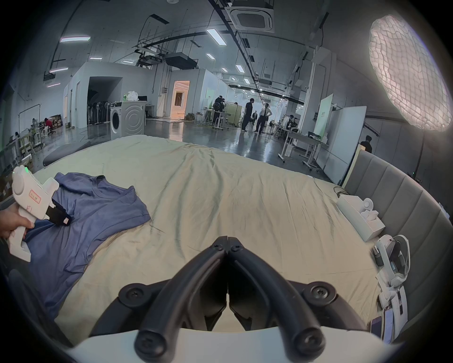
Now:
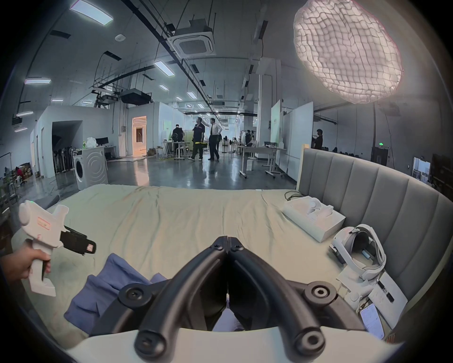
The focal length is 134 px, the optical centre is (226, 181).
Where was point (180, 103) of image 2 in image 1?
[225, 74]
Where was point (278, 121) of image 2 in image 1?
[327, 115]
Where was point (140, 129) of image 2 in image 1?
[180, 93]
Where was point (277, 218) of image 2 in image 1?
[333, 208]
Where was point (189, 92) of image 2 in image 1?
[237, 65]
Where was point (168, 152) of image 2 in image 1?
[206, 120]
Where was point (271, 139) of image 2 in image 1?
[315, 131]
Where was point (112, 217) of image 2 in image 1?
[160, 168]
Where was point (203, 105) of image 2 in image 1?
[249, 80]
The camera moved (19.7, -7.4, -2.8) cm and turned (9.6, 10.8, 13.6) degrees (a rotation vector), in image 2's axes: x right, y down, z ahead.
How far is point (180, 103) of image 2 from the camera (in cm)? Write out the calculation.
Match in image 1: (225, 74)
Lens distortion: too large to triangulate
Depth ≈ 677.1 cm
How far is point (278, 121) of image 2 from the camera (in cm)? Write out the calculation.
Match in image 1: (327, 115)
Lens distortion: too large to triangulate
Depth ≈ 346.8 cm
